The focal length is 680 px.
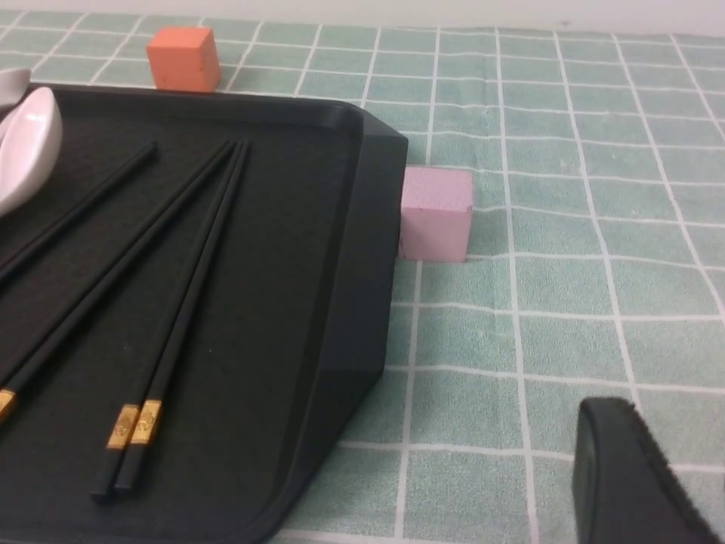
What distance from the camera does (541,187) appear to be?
412 mm

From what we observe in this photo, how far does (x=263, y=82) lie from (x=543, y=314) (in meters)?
0.316

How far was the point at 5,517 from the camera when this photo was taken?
25.5 cm

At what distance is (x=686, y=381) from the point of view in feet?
0.951

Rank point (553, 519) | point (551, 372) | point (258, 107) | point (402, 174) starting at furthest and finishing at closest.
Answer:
1. point (258, 107)
2. point (402, 174)
3. point (551, 372)
4. point (553, 519)

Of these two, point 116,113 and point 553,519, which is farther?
point 116,113

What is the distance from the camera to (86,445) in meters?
0.279

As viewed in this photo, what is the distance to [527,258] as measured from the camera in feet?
1.178

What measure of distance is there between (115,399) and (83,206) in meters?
0.142

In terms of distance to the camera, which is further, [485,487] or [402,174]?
[402,174]

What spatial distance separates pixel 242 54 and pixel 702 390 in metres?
0.449

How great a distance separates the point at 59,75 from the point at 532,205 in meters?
0.381

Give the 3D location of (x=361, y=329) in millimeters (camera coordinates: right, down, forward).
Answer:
(0, 23, 278)

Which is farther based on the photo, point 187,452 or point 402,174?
point 402,174

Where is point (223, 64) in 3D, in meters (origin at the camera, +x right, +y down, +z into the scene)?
(-0.112, -0.167, 0.567)

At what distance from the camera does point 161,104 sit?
0.475m

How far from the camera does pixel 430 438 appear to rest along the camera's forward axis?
0.275m

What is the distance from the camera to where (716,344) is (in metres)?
0.307

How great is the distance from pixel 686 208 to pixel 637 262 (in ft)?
0.220

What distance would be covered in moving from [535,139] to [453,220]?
6.00 inches

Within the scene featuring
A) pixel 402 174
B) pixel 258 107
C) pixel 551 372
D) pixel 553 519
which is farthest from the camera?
pixel 258 107

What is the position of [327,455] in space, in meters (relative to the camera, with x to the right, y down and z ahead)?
(-0.013, 0.067, 0.250)

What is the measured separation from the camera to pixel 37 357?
1.017 feet
